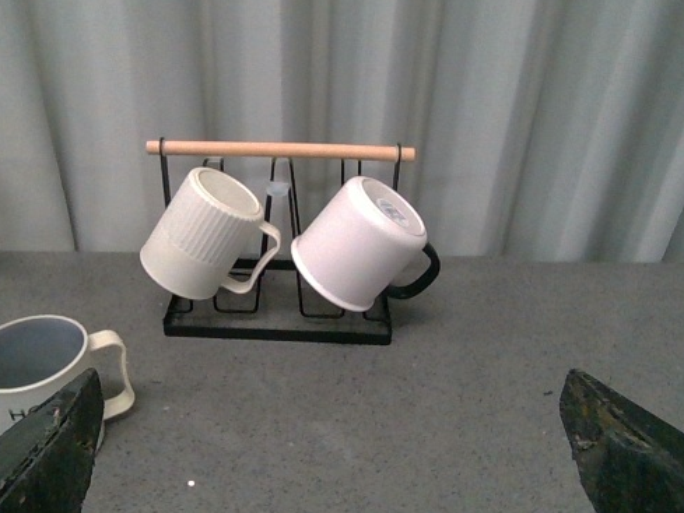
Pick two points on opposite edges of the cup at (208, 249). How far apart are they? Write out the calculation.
Physical size ≈ 11.4 cm
Edge pixels: (180, 295), (247, 189)
Size in the image = √((247 - 180)² + (295 - 189)²) = 125 px
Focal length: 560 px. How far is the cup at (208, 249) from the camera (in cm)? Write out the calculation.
Distance = focal length × physical size / size in the image = 560 × 11.4 / 125 = 51.1 cm
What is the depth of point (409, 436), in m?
0.445
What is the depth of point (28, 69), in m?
0.590
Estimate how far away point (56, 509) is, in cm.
8.2
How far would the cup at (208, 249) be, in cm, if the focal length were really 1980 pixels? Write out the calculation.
Distance = focal length × physical size / size in the image = 1980 × 11.4 / 125 = 180.6 cm
